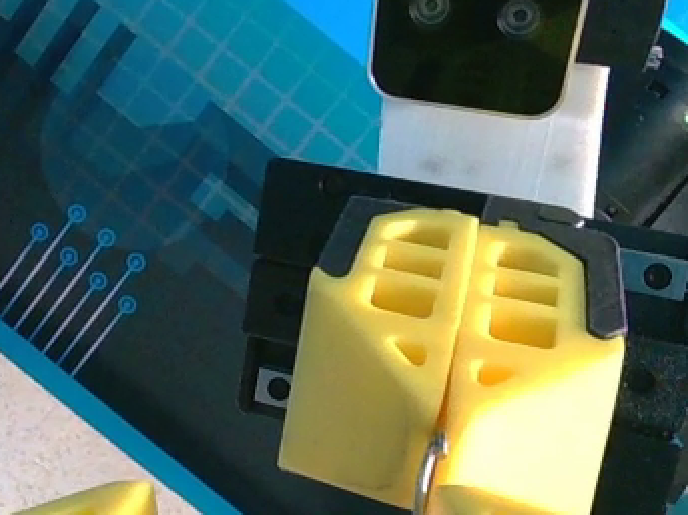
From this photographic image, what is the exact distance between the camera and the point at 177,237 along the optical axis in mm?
732

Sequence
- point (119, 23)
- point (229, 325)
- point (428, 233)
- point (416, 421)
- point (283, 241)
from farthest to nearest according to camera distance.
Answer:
point (229, 325) → point (119, 23) → point (283, 241) → point (428, 233) → point (416, 421)

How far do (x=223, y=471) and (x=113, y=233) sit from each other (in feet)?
0.850

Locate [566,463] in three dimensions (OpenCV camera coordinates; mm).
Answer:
(32, 30, 117)

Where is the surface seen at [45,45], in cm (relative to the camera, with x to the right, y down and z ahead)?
(-27.8, -19.8, 70.1)

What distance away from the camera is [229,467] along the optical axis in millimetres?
771

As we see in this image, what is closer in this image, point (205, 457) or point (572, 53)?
point (572, 53)

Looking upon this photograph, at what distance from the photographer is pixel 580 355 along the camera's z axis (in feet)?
0.385

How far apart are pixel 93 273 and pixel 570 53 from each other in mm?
652

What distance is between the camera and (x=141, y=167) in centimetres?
72.0

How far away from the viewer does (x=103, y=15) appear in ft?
2.275

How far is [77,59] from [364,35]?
26.5cm

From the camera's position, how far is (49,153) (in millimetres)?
722

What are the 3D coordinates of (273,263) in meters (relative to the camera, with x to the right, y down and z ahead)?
(-0.017, 0.001, 0.185)

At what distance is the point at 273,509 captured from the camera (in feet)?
2.546

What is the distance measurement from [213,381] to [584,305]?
658 mm

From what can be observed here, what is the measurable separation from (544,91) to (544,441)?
8.2 centimetres

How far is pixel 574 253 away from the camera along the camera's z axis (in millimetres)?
147

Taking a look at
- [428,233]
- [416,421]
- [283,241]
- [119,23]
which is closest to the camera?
[416,421]

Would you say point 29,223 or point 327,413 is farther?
point 29,223

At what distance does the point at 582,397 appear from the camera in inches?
4.55

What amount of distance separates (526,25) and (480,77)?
14 millimetres

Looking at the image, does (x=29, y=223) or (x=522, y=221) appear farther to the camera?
(x=29, y=223)
